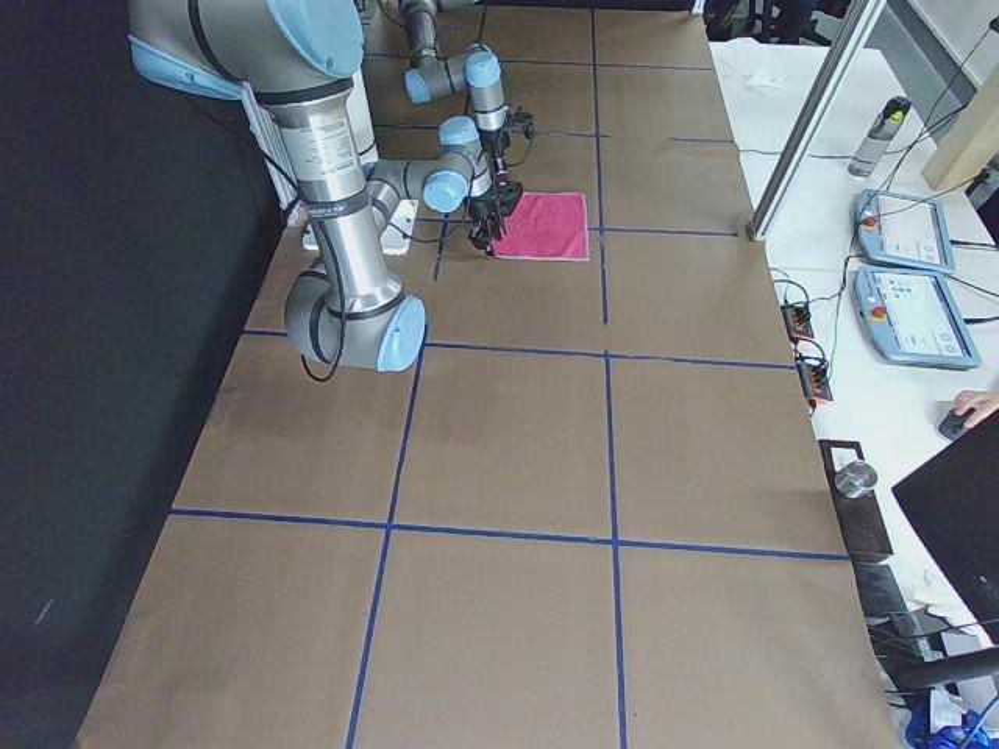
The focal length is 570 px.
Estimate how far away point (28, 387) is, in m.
0.802
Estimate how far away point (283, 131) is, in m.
0.683
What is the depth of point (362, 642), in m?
0.915
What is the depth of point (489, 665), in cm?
89.4
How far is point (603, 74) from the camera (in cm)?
188.4
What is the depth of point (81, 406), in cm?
91.7
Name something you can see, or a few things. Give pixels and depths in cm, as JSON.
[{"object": "small metal cup", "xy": [854, 479], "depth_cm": 108.1}, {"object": "crumpled white tissue", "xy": [764, 78], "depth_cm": 203.8}, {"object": "black box under cup", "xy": [863, 531], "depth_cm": 105.2}, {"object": "wooden board", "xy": [970, 141], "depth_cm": 159.5}, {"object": "grey water bottle", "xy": [888, 120], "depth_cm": 162.1}, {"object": "aluminium frame post", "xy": [862, 24], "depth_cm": 101.5}]
